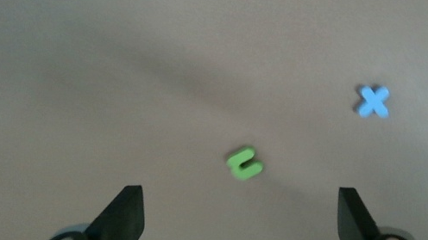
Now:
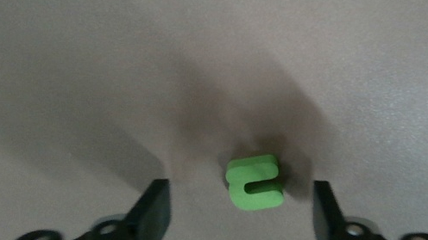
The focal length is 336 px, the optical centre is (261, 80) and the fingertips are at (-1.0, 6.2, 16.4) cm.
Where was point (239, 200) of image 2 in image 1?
[239, 174]
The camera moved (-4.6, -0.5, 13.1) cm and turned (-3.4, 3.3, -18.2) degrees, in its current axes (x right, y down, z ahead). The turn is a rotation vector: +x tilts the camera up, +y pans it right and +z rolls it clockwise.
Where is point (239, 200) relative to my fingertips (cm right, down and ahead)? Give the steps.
In image 1: (239, 174)
Lens distortion: small
With the camera's turn undone = (239, 174) rotated by (3.4, -3.3, 18.2) degrees = (195, 139)
Disparity in y = 139 - 200 = -61 px
Pixels from centre = 139 - 80 = 59 px
Depth = (focal length * move down - pixels from centre * move ahead) / disparity = (336 * (-0.5) - 59 * 13.1) / (-61) = (-168 - 772.9) / (-61) = -940.9 / (-61) = 15.4 cm
Right of the camera = (x - centre x) * depth / focal length = (239 - 261) * 15.4 / 336 = -1.0 cm
Down from the camera = (y - centre y) * depth / focal length = (200 - 80) * 15.4 / 336 = 5.5 cm
Offset = (right, down, depth) - fingertips = (-1.0, 5.5, 15.4) - (-1.0, 6.2, 16.4) = (0.0, -0.7, -1.0) cm
Would closing now pinch that exact spot? yes
